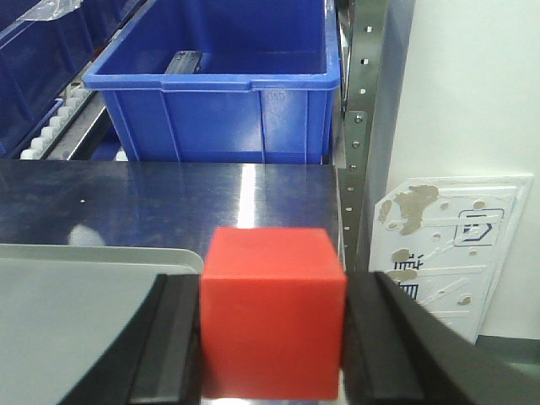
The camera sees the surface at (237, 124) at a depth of 60.5 centimetres.
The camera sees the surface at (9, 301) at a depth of 42.4 centimetres.
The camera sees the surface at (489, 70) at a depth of 74.1 centimetres.
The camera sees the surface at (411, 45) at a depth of 73.5 centimetres.
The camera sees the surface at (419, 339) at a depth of 8.3 centimetres.
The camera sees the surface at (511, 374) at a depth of 7.4 centimetres.
